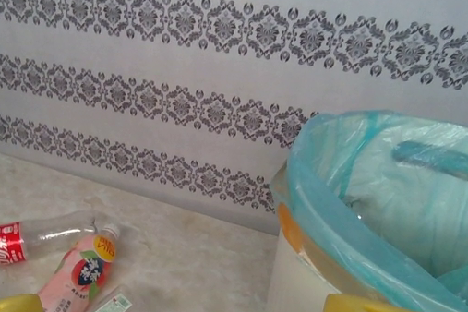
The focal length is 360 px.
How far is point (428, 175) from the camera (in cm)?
39.4
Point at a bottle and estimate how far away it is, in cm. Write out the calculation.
Pixel: (14, 242)
Edges: (9, 224), (16, 261)
Span in pixels = sqrt((16 - 9)^2 + (261 - 224)^2) = 38 px
Actual span ≈ 5.8 cm
Depth = focal length * actual span / span in pixels = 360 * 5.8 / 38 = 54.9 cm
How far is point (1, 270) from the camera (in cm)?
54.7
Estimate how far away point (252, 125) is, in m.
0.576
